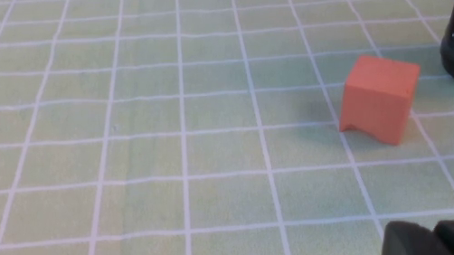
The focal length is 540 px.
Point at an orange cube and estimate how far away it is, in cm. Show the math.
Position in the image: (380, 97)
Edges: (368, 134), (387, 59)
Span in pixels = sqrt((387 - 368)^2 + (134 - 59)^2) = 77 px
True span: about 4.6 cm
Depth = focal length * true span / span in pixels = 540 * 4.6 / 77 = 32.3 cm
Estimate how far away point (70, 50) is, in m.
0.42
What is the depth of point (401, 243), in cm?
10.4
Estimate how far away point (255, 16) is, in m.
0.44
